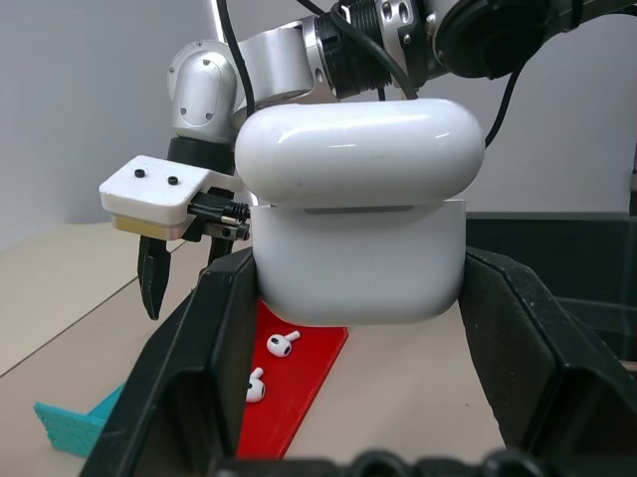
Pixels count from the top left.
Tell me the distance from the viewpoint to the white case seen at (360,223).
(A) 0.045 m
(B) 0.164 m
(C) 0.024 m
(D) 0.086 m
(D)
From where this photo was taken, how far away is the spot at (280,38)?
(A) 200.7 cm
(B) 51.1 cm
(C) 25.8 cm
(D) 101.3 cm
(C)
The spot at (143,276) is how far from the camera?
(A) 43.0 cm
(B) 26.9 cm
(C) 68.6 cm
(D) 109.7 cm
(B)
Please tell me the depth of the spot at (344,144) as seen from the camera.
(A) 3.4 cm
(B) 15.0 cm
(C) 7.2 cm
(C)
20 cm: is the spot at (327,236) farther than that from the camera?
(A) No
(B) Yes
(A)
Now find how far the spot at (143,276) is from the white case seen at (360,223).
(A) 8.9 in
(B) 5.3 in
(A)
